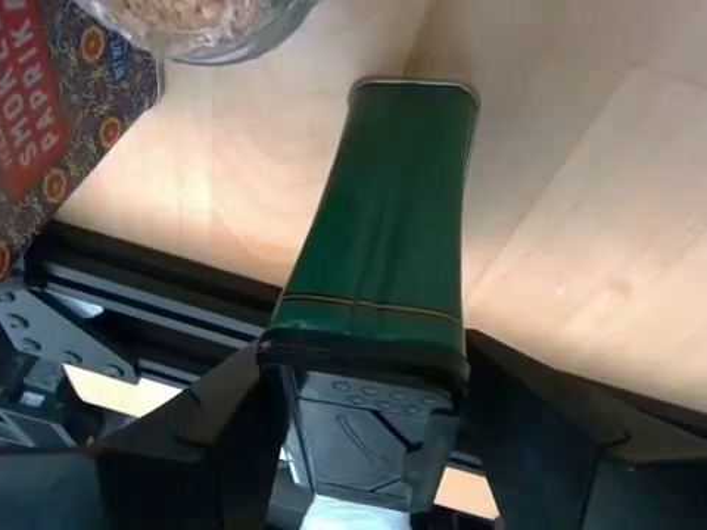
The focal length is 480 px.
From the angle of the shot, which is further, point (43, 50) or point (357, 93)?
point (357, 93)

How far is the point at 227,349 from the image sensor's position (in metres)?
0.204

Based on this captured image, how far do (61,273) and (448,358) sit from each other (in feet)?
0.502

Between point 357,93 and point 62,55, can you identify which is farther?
point 357,93

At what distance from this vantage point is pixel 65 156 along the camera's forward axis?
95 mm

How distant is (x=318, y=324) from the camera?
77mm

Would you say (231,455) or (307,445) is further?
(307,445)

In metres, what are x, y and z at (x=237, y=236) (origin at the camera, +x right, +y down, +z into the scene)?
(-0.040, -0.010, 0.165)

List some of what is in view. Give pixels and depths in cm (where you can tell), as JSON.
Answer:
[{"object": "dark green tin", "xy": [382, 221], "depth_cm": 8.9}, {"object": "jar", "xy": [205, 22]}]

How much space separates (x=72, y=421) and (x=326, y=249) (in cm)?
174.7

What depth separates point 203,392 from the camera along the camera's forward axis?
7.3 centimetres

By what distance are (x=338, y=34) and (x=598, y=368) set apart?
15.6 centimetres

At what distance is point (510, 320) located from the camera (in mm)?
174

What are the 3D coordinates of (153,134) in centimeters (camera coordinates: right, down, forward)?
(-5.9, -3.8, 13.8)

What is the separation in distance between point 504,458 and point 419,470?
0.016 m

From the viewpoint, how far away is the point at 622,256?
0.472 ft

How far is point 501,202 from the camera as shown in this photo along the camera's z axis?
13.7cm

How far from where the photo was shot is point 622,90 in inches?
4.28
